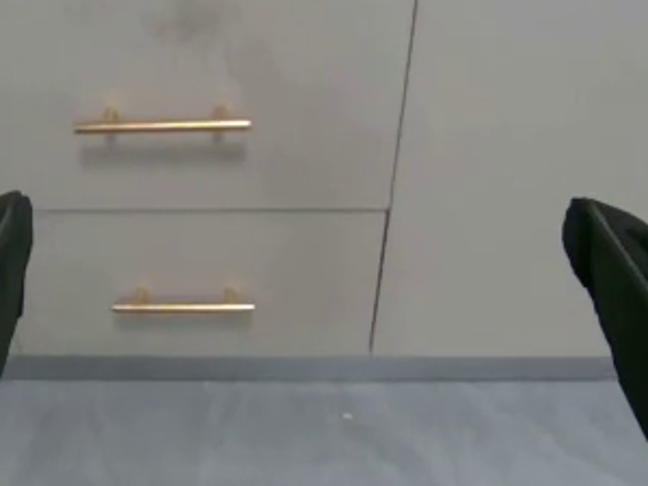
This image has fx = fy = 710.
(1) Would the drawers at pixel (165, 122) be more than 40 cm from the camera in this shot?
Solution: yes
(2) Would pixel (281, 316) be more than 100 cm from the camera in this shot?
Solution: no
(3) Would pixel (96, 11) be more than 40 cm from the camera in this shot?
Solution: yes
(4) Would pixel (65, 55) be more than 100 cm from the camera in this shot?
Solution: no
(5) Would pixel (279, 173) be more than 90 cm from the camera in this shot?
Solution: no
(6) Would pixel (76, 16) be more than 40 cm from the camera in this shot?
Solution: yes
